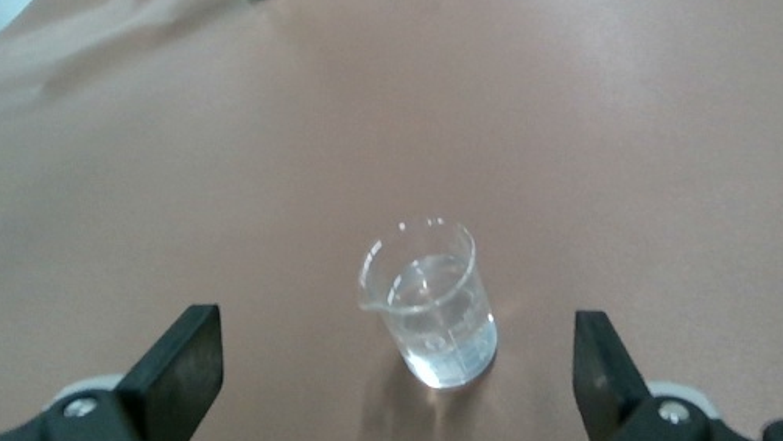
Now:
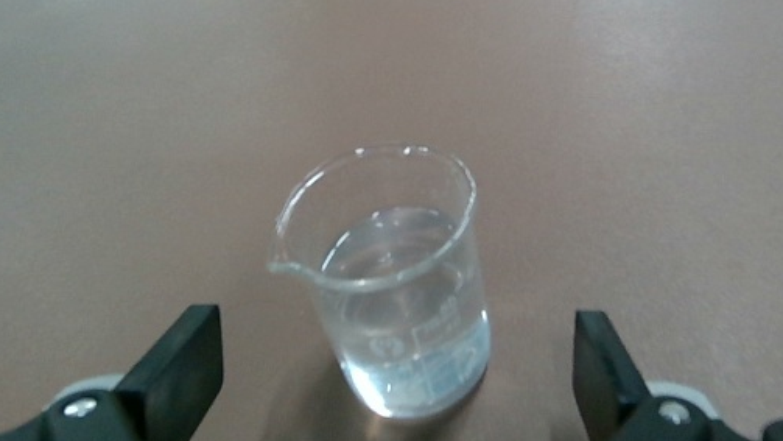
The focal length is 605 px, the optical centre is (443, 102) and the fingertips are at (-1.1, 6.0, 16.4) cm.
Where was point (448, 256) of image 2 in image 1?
[465, 285]
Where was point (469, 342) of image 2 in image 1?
[483, 335]
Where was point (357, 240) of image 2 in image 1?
[405, 280]
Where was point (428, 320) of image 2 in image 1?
[457, 324]
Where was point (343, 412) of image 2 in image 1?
[409, 388]
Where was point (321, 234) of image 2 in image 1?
[384, 280]
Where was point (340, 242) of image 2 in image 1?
[396, 283]
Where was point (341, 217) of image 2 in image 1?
[394, 267]
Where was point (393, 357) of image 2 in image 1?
[439, 349]
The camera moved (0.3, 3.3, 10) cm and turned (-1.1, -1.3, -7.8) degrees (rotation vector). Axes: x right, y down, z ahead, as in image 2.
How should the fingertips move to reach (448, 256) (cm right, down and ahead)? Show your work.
Same point in image 1: (465, 285)
Lens distortion: small, but there's too little parallax to triangulate reliably
Depth ≈ 14.8 cm
Right of the camera = (x − centre x) × depth / focal length = (448 − 443) × 14.8 / 605 = 0.1 cm
Down from the camera = (y − centre y) × depth / focal length = (256 − 102) × 14.8 / 605 = 3.8 cm
From the fingertips = (right, down, depth) − fingertips = (0.1, 3.8, 14.8) − (-1.1, 6.0, 16.4) = (1.2, -2.2, -1.6) cm
Between the fingers? no
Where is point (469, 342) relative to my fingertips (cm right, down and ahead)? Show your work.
Same point in image 1: (483, 335)
Lens distortion: small, but there's too little parallax to triangulate reliably
Depth ≈ 16.2 cm
Right of the camera = (x − centre x) × depth / focal length = (469 − 443) × 16.2 / 605 = 0.7 cm
Down from the camera = (y − centre y) × depth / focal length = (342 − 102) × 16.2 / 605 = 6.4 cm
From the fingertips = (right, down, depth) − fingertips = (0.7, 6.4, 16.2) − (-1.1, 6.0, 16.4) = (1.8, 0.4, -0.2) cm
Between the fingers? yes
